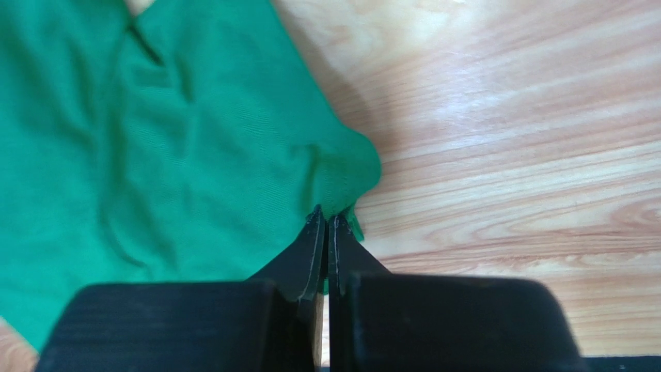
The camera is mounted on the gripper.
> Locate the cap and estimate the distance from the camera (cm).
This photo doesn't show any cap.
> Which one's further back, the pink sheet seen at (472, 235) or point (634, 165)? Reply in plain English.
I can't see the pink sheet here.
> Find a green t-shirt. Give the pixel, then the depth in cm.
(155, 155), 16 cm
